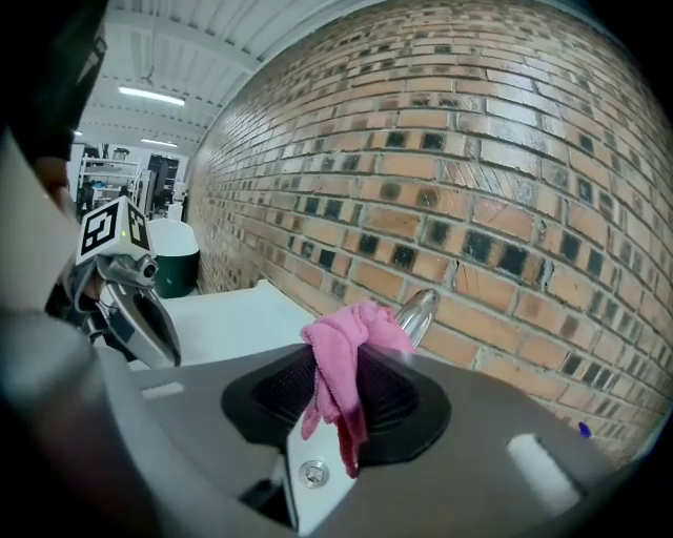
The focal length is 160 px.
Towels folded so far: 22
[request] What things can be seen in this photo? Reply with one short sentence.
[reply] There is a pink cloth, a brick wall, a white surface, a dark green container, ceiling lights and a device with a black-and-white marker.
[request] How far does the cloth at (x=342, y=352) lie from the point of view of this shot? (Unit: inches) Format: JSON
[reply] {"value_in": 3.9}
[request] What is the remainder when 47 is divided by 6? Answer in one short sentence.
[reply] The remainder is 5.
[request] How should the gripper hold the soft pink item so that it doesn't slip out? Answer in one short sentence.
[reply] Pinch a thick, bunched-up part of the fabric firmly between the fingers.
[request] Depth of point (x=217, y=153) from the viewer? (Unit: inches) Format: JSON
[reply] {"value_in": 45.0}
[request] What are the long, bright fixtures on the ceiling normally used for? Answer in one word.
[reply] Lighting
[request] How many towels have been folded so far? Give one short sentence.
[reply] So far, 22 towels have been folded.
[request] So how far away from us is point (x=241, y=353) in this picture? (Unit: inches) Format: JSON
[reply] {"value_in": 11.8}
[request] Give me the range from the camera to point (x=396, y=189). (Unit: inches) Format: JSON
[reply] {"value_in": 11.2}
